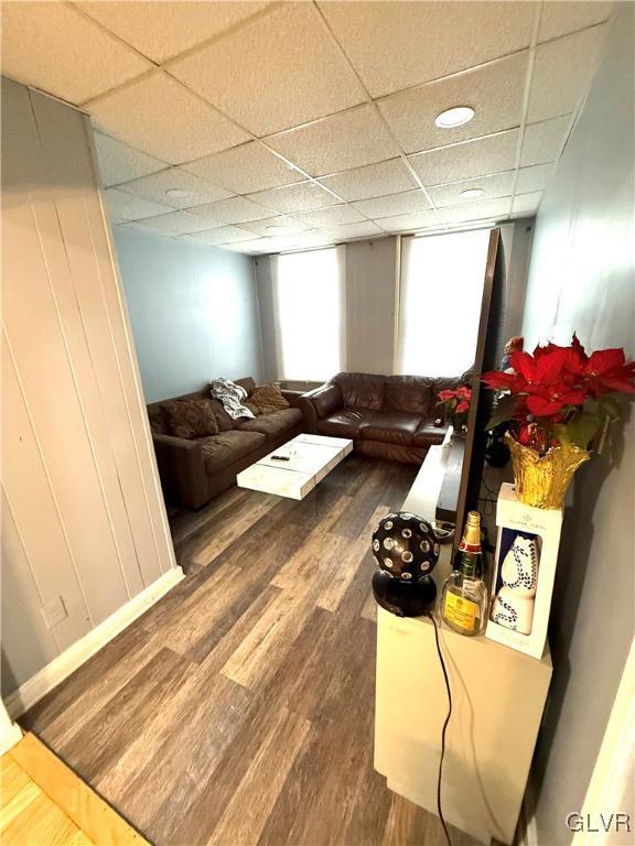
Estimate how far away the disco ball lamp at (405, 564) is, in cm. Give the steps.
Edges: (407, 512), (399, 616)
Real span: about 26.8 cm
Span in pixels = sqrt((407 - 399)^2 + (616 - 512)^2) = 104 px
Focal length: about 320 px
Distance = focal length * real span / span in pixels = 320 * 26.8 / 104 = 82.5 cm
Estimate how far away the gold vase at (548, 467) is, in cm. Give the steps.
Edges: (510, 458), (589, 458)
Real span: about 16.2 cm
Span in pixels = 589 - 510 = 79 px
Distance = focal length * real span / span in pixels = 320 * 16.2 / 79 = 65.6 cm
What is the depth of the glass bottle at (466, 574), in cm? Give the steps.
Edges: (473, 511), (461, 635)
Real span: about 29.4 cm
Span in pixels = sqrt((473 - 461)^2 + (635 - 511)^2) = 125 px
Distance = focal length * real span / span in pixels = 320 * 29.4 / 125 = 75.3 cm
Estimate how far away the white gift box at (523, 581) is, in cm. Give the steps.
Edges: (511, 484), (491, 640)
Real span: about 33.7 cm
Span in pixels = sqrt((511 - 491)^2 + (640 - 484)^2) = 157 px
Distance = focal length * real span / span in pixels = 320 * 33.7 / 157 = 68.7 cm
